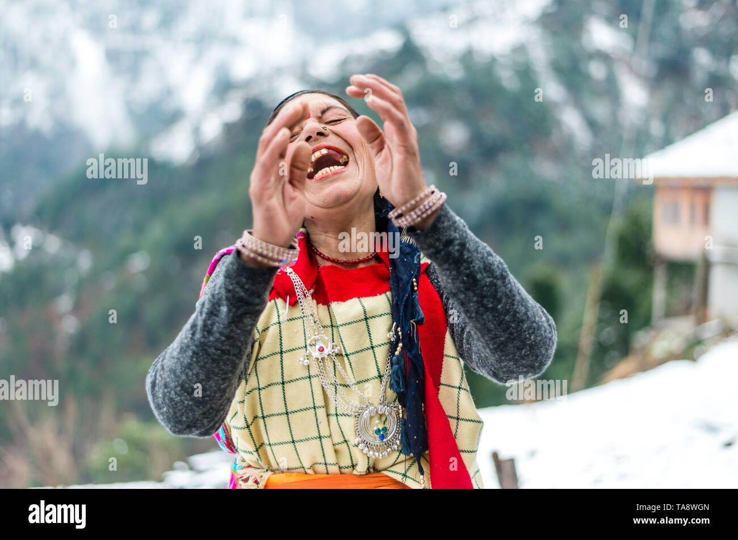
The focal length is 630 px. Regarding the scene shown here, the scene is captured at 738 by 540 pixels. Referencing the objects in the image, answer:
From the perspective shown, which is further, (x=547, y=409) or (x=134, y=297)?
(x=134, y=297)

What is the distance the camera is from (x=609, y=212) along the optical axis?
43.9 feet

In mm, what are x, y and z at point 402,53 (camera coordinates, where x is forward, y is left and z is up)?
(14469, -778, 4992)

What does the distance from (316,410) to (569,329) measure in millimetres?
8598

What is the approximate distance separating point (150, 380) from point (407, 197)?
0.66m

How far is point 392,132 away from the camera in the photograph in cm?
112

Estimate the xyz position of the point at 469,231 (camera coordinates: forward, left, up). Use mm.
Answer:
(1192, -190, 73)

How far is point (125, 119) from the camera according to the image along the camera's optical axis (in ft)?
45.9

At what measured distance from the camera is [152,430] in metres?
8.93

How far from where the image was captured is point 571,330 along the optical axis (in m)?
9.30

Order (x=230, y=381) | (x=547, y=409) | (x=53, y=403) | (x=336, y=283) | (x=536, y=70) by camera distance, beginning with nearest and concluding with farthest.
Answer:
(x=230, y=381) < (x=336, y=283) < (x=547, y=409) < (x=53, y=403) < (x=536, y=70)

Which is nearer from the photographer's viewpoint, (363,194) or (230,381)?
(230,381)

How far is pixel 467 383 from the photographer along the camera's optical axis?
154 centimetres

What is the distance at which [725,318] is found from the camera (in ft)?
21.3

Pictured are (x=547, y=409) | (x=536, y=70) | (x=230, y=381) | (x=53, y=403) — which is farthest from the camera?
(x=536, y=70)

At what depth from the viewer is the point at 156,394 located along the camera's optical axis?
50.3 inches

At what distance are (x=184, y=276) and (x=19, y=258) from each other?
350cm

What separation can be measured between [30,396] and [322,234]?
12194 millimetres

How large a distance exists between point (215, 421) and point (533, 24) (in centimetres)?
1526

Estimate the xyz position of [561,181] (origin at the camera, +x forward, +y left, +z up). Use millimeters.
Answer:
(13531, -4149, 1894)

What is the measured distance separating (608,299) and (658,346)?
1.31 meters

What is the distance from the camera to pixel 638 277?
819cm

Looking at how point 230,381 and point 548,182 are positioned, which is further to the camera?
point 548,182
